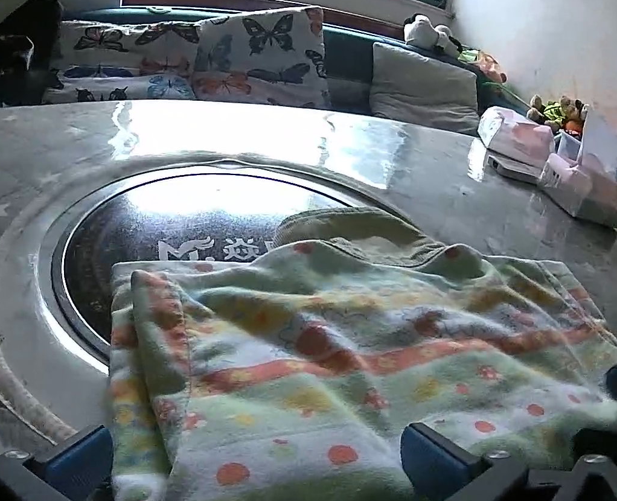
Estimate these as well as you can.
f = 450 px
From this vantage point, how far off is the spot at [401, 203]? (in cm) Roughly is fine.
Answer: 38
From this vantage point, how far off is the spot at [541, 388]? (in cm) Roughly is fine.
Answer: 19
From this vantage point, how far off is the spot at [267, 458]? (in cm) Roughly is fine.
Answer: 13
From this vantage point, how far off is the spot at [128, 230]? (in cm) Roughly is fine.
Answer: 27
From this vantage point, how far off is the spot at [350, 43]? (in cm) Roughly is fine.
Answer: 196
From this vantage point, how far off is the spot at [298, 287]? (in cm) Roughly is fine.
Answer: 22
